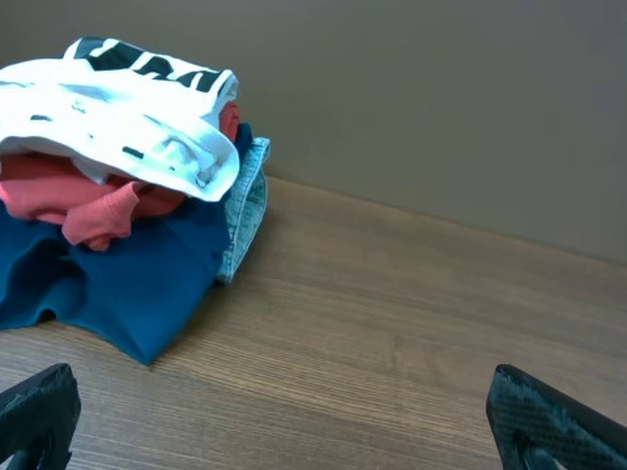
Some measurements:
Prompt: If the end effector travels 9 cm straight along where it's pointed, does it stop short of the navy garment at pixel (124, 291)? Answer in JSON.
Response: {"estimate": true}

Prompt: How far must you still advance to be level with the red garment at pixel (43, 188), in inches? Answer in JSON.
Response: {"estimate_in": 7.9}

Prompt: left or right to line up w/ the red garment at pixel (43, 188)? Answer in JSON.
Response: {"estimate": "left"}

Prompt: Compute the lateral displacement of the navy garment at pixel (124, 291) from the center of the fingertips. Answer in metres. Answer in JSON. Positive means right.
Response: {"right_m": -0.115}

